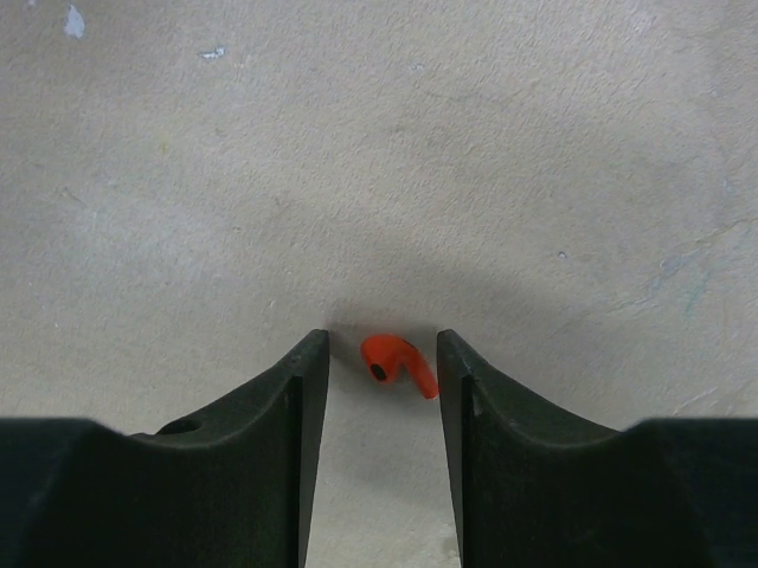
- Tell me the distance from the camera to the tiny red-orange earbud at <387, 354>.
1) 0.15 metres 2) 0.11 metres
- 1) 0.15 metres
